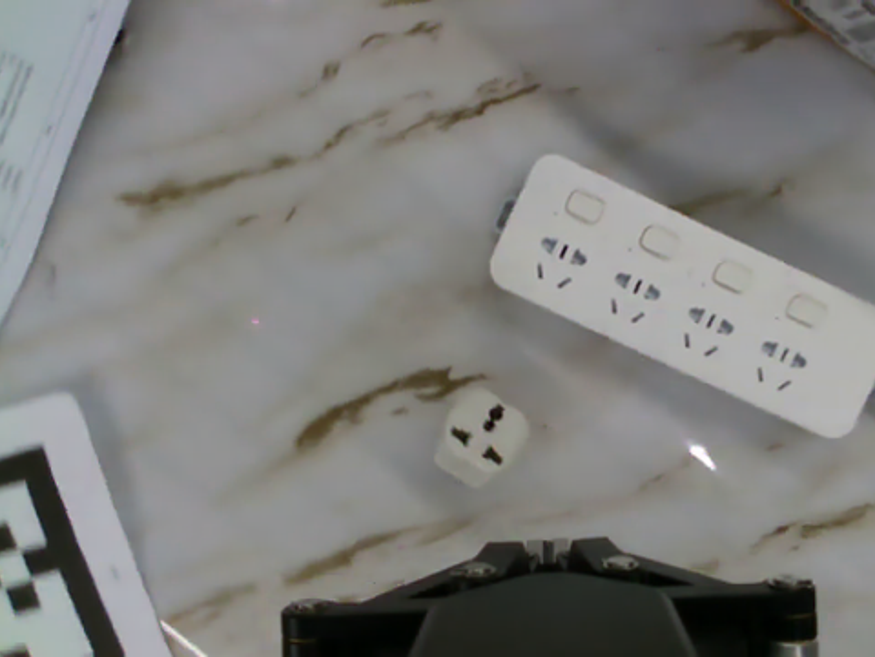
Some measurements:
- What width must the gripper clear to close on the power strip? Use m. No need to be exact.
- 0.07 m
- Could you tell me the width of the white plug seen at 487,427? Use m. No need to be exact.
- 0.04 m
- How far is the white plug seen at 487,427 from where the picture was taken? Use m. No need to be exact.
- 0.44 m
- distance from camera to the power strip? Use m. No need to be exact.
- 0.43 m
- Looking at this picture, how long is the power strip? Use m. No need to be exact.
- 0.21 m
